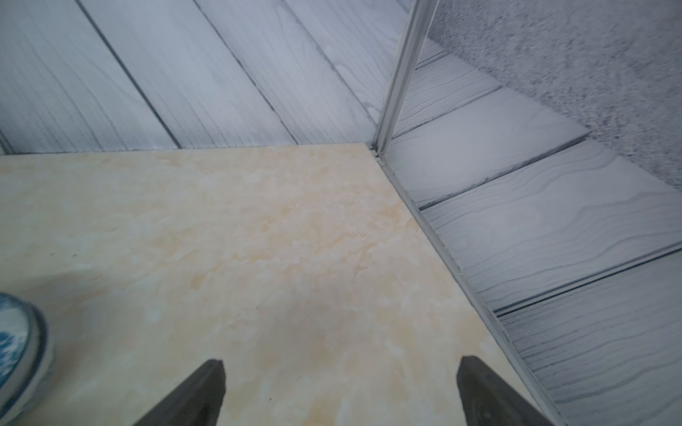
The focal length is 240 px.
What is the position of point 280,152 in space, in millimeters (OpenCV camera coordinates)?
(-113, -128, 470)

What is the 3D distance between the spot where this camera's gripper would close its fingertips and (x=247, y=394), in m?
0.192

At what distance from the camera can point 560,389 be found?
0.290 meters

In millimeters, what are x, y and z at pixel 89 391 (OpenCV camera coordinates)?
(-222, 141, 212)

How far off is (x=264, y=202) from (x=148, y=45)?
0.282 metres

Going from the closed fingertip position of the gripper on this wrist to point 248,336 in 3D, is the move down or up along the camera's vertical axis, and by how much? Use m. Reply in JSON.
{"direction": "down", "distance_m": 0.066}

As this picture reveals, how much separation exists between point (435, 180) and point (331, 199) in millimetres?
223

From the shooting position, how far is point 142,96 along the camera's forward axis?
401 millimetres

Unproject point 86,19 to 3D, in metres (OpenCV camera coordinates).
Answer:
(-0.346, -0.260, 0.329)

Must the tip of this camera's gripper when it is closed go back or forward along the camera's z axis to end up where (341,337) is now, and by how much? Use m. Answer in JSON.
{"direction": "forward", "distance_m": 0.183}

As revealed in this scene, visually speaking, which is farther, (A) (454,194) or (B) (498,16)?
(A) (454,194)

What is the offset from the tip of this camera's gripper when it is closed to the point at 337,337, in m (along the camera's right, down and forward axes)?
(-0.001, 0.074, 0.182)

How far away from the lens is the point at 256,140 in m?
0.511

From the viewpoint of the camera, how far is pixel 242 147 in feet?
1.503

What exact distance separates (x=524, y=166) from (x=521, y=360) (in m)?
0.247

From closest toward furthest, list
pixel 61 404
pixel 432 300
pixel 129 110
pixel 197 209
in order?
pixel 61 404 < pixel 432 300 < pixel 197 209 < pixel 129 110

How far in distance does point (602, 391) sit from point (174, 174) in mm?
651

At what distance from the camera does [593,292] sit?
0.301 meters

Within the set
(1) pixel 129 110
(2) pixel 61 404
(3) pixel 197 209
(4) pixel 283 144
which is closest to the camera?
(2) pixel 61 404

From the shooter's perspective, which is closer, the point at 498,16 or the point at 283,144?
the point at 498,16

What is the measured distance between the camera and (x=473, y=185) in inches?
16.79

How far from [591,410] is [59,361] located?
565 millimetres

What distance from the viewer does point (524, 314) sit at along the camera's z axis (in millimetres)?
345

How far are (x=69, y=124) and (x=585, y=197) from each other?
76.1 cm

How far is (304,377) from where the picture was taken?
24.7cm

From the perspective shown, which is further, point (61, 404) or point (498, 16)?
point (498, 16)

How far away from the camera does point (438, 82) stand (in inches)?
17.27
